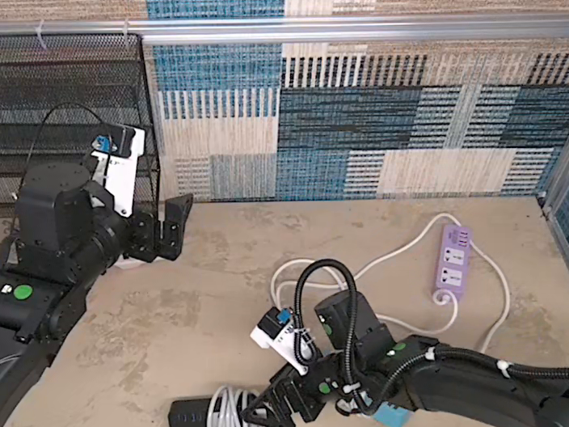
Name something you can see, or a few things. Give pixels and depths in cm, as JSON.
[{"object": "black wire mesh shelf", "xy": [6, 110], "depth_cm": 110.2}]
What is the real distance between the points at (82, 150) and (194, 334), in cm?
41.8
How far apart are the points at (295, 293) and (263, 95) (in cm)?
43.4
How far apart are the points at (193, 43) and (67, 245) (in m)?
0.57
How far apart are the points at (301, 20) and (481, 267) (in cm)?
54.8
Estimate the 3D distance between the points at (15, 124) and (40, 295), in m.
0.68
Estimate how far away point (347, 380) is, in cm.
71.9
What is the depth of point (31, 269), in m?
0.56
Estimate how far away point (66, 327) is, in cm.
54.4
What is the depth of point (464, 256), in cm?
111.3
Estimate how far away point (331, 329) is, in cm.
75.9
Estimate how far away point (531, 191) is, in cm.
126.1
